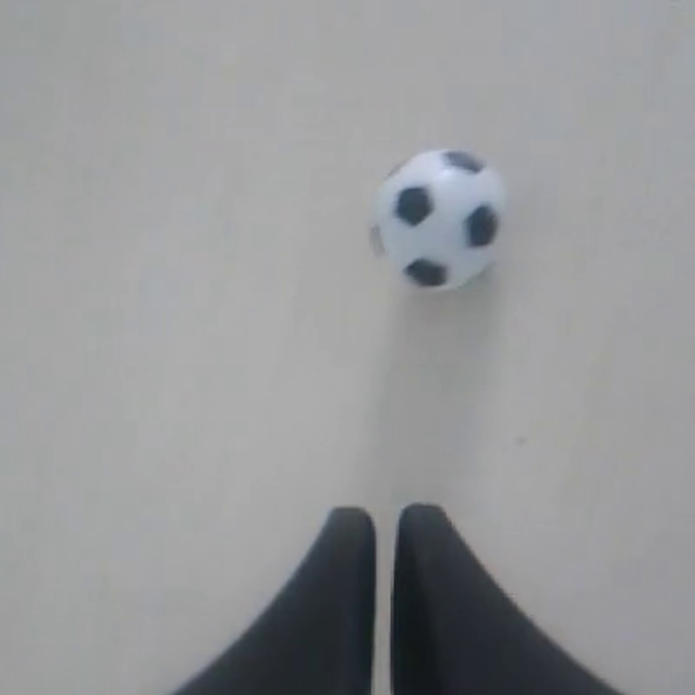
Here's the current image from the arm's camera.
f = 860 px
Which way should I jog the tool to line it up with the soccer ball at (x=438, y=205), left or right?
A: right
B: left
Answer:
A
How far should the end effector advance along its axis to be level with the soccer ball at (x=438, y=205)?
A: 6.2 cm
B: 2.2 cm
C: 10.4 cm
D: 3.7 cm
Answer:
C
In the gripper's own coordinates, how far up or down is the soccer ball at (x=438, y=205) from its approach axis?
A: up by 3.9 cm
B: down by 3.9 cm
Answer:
A
